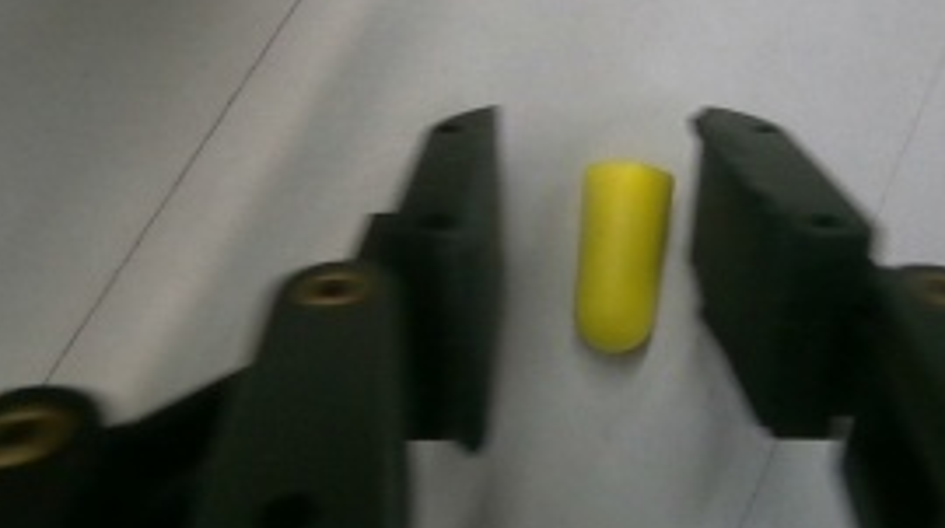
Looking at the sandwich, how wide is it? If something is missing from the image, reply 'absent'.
absent
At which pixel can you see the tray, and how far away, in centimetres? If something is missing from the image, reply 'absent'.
absent
